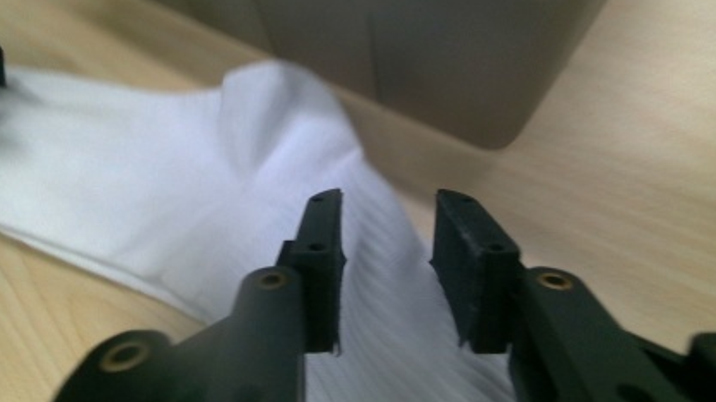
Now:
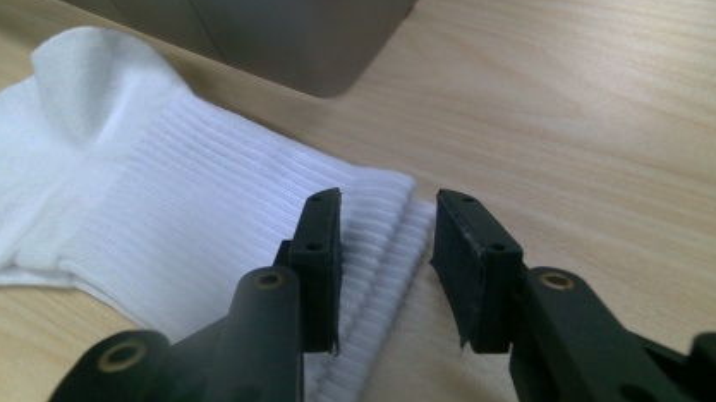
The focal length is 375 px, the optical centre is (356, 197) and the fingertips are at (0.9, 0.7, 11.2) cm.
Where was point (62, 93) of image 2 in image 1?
[241, 119]
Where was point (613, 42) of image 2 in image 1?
out of view
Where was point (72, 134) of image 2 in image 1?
[237, 161]
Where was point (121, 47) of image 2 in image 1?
[302, 90]
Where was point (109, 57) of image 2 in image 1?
[288, 96]
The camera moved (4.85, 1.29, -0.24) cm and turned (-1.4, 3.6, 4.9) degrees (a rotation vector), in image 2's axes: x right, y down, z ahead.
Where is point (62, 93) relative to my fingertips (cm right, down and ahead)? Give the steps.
Match in image 1: (241, 119)
Lens distortion: small
Without the rotation = (241, 119) rotated by (1.4, -3.6, -4.9) degrees = (207, 119)
Shift in x = 207 − 62 = 145 px
Pixels from centre = 207 − 356 = -149 px
Depth = (focal length × move right − pixels from centre × move ahead) ÷ shift = (375 × 4.85 − (-149) × (-0.24)) ÷ 145 = (1818.75 − 35.76) ÷ 145 = 1782.99 ÷ 145 = 12.3 cm
Right of the camera ≈ -9.8 cm
Down from the camera ≈ -3.4 cm
Offset = (right, down, depth) − fingertips = (-9.8, -3.4, 12.3) − (0.9, 0.7, 11.2) = (-10.7, -4.1, 1.1) cm
If I closed now, would that point be between the fingertips? no
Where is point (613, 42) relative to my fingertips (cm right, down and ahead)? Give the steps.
Match in image 1: out of view, so can't triangulate
Depth by eye ≈ 15.2 cm
Right of the camera ≈ 10.6 cm
Down from the camera ≈ -6.4 cm
Offset = (right, down, depth) − fingertips = (10.6, -6.4, 15.2) − (0.9, 0.7, 11.2) = (9.7, -7.1, 4.0) cm
If I closed now, would that point be between the fingertips? no
